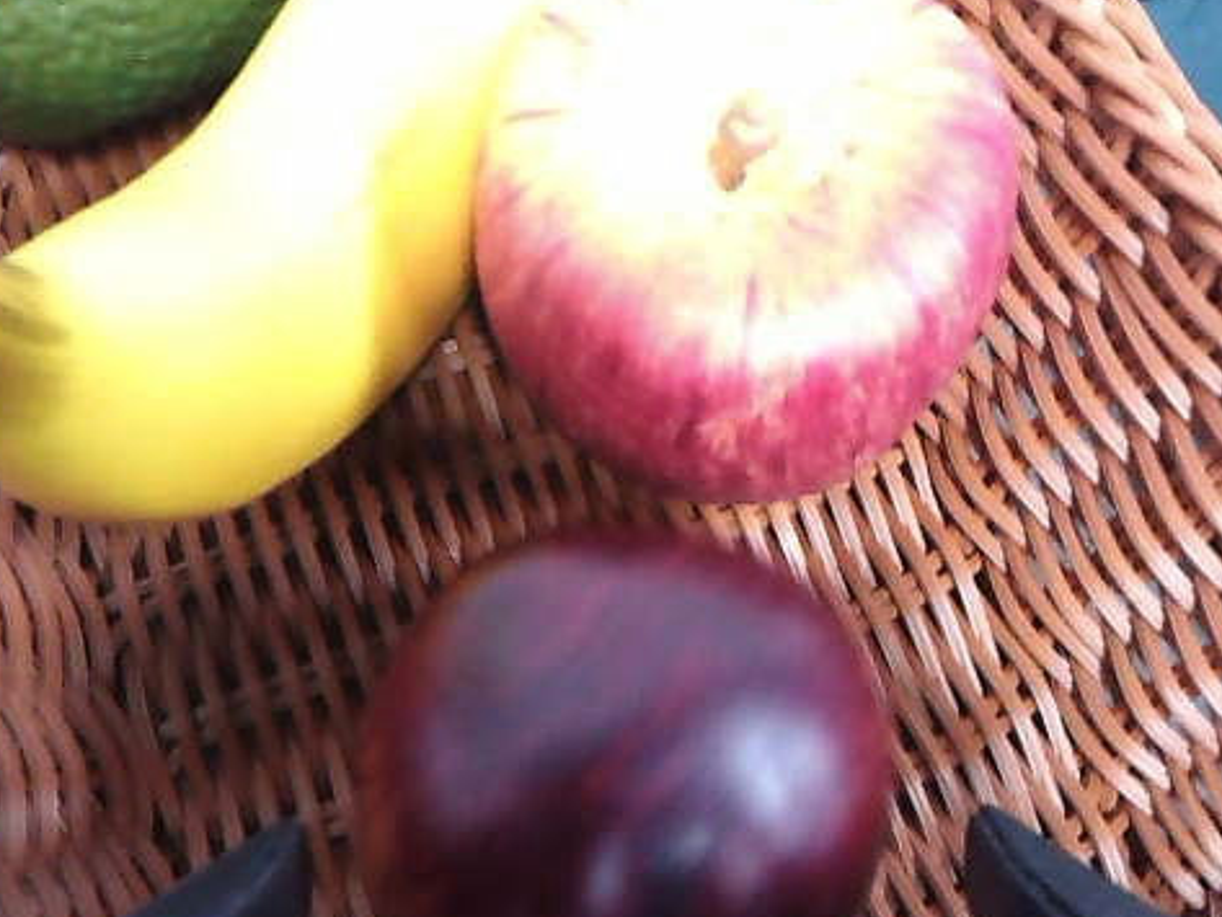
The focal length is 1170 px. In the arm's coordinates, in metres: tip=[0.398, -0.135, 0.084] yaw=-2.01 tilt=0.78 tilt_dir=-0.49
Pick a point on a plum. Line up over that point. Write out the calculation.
Plum: pixel (626, 783)
Spot straight below the gripper: (651, 846)
Offset right in the picture ≈ -0.003 m
Offset up in the picture ≈ 0.003 m
Picture right, in the arm's axes = (cos(yaw), sin(yaw)) = (cos(-2.01), sin(-2.01)) = (-0.425, -0.905)
Picture up, in the arm's axes = (-sin(yaw), cos(yaw)) = (0.905, -0.425)
Move = offset right × picture right + offset up × picture up = -0.003 × (-0.425, -0.905) + 0.003 × (0.905, -0.425) = (0.004, 0.001) m
Target = tip + move = (0.398, -0.135) + (0.004, 0.001) = (0.402, -0.134) m
Length of the move = √(0.004² + 0.001²) = 0.004 m
Already lined up (within 0.02 m)? 0.004 < 0.02, so yes
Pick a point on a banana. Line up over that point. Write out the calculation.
Banana: pixel (184, 331)
Spot straight below the gripper: (651, 846)
Offset right in the picture ≈ -0.051 m
Offset up in the picture ≈ 0.051 m
Picture right, in the arm's axes = (cos(yaw), sin(yaw)) = (cos(-2.01), sin(-2.01)) = (-0.425, -0.905)
Picture up, in the arm's axes = (-sin(yaw), cos(yaw)) = (0.905, -0.425)
Move = offset right × picture right + offset up × picture up = -0.051 × (-0.425, -0.905) + 0.051 × (0.905, -0.425) = (0.068, 0.024) m
Target = tip + move = (0.398, -0.135) + (0.068, 0.024) = (0.466, -0.111) m
Length of the move = √(0.068² + 0.024²) = 0.072 m
Already lined up (within 0.02 m)? 0.072 ≥ 0.02, so no
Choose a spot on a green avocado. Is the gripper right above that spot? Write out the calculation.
Green avocado: pixel (42, 21)
Spot straight below the gripper: (651, 846)
Offset right in the picture ≈ -0.084 m
Offset up in the picture ≈ 0.113 m
Picture right, in the arm's axes = (cos(yaw), sin(yaw)) = (cos(-2.01), sin(-2.01)) = (-0.425, -0.905)
Picture up, in the arm's axes = (-sin(yaw), cos(yaw)) = (0.905, -0.425)
Move = offset right × picture right + offset up × picture up = -0.084 × (-0.425, -0.905) + 0.113 × (0.905, -0.425) = (0.138, 0.028) m
Target = tip + move = (0.398, -0.135) + (0.138, 0.028) = (0.536, -0.107) m
Length of the move = √(0.138² + 0.028²) = 0.141 m
Lined up (within 0.02 m)? 0.141 ≥ 0.02, so no
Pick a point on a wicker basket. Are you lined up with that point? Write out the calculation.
Wicker basket: pixel (1143, 538)
Spot straight below the gripper: (651, 846)
Offset right in the picture ≈ 0.070 m
Offset up in the picture ≈ 0.046 m
Picture right, in the arm's axes = (cos(yaw), sin(yaw)) = (cos(-2.01), sin(-2.01)) = (-0.425, -0.905)
Picture up, in the arm's axes = (-sin(yaw), cos(yaw)) = (0.905, -0.425)
Move = offset right × picture right + offset up × picture up = 0.070 × (-0.425, -0.905) + 0.046 × (0.905, -0.425) = (0.012, -0.083) m
Target = tip + move = (0.398, -0.135) + (0.012, -0.083) = (0.410, -0.218) m
Length of the move = √(0.012² + (-0.083)²) = 0.084 m
Lined up (within 0.02 m)? 0.084 ≥ 0.02, so no
